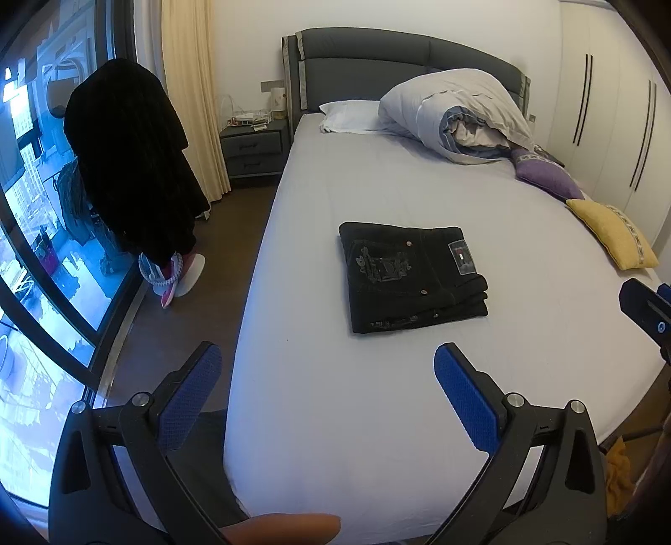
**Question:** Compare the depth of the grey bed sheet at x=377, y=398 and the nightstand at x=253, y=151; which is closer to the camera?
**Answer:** The grey bed sheet.

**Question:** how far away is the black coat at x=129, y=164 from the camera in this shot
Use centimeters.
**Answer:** 67.8 centimeters.

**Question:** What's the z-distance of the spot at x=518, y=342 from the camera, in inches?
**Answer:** 13.7 inches.

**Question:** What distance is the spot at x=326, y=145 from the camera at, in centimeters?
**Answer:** 102.6 centimeters.

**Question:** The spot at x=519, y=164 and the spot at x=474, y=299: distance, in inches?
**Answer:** 35.8 inches.

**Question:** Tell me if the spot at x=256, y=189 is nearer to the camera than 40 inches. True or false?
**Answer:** False.

